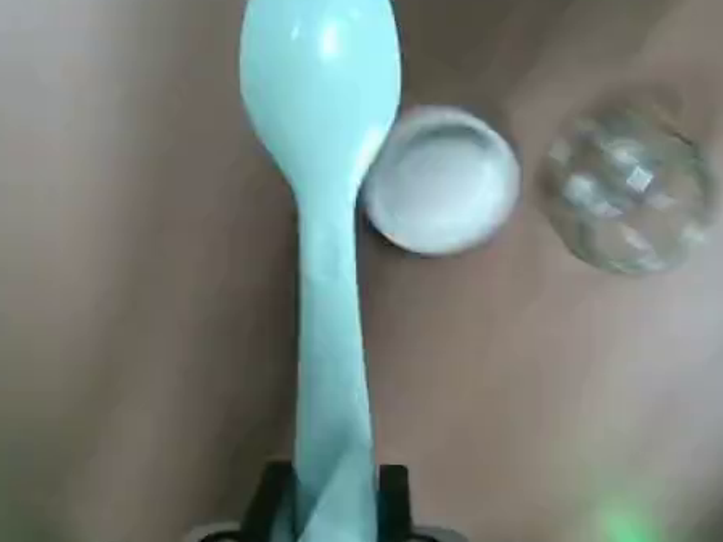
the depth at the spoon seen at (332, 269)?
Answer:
15.2 cm
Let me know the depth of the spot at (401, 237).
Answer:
36.7 cm
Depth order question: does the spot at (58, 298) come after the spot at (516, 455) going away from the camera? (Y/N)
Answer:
N
